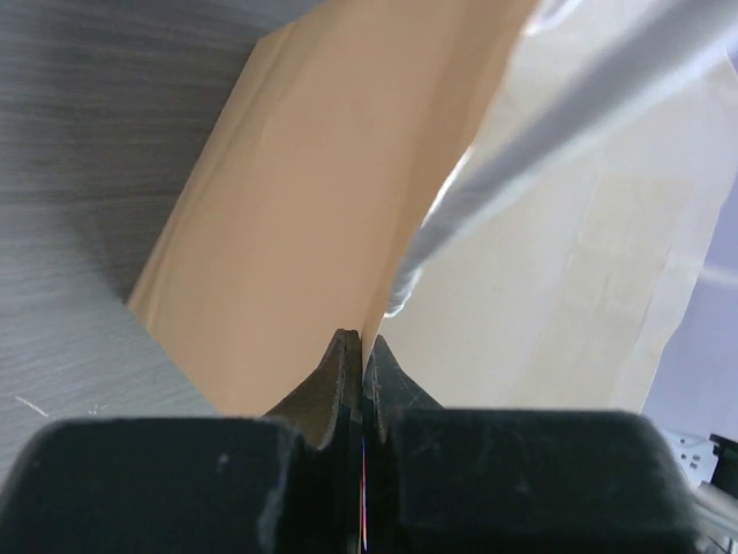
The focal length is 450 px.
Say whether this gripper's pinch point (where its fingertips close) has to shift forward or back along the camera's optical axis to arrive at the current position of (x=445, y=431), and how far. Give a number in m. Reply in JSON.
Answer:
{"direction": "back", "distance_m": 0.116}

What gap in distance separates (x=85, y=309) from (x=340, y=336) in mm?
232

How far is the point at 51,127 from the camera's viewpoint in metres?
0.25

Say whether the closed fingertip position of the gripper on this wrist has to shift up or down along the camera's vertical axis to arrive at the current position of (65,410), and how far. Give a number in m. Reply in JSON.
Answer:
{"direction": "down", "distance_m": 0.067}

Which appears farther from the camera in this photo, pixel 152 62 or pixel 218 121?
pixel 218 121

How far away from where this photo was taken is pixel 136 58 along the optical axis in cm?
26.8

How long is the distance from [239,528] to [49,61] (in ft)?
0.97

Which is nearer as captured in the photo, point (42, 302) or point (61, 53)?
point (61, 53)

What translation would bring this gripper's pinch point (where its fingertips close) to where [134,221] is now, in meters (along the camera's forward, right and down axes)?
(0.143, -0.150, -0.056)

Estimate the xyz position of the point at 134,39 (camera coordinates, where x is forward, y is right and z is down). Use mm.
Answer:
(265, -139, -142)

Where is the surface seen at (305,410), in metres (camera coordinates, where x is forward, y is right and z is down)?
(0.080, -0.011, 0.023)

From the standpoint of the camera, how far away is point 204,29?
29.2 cm

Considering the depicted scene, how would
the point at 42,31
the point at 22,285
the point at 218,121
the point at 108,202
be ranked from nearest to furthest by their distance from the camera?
the point at 42,31 → the point at 22,285 → the point at 108,202 → the point at 218,121

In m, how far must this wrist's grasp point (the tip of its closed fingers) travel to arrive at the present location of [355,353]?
0.03

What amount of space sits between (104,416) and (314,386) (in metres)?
0.29

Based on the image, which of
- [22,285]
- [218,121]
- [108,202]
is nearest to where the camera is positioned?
[22,285]

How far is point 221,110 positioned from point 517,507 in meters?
0.33

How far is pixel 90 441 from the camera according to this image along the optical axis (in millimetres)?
33

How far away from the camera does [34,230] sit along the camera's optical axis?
0.25 metres

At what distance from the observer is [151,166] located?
11.46 inches

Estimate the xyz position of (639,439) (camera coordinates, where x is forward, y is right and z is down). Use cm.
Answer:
(3.4, 2.0, 1.2)

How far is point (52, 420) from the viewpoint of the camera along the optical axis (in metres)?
0.29

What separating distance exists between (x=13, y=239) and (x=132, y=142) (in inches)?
3.38

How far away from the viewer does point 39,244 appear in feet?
0.84

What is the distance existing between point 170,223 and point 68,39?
0.374 ft

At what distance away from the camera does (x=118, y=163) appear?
0.28 m

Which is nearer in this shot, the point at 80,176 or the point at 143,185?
the point at 80,176
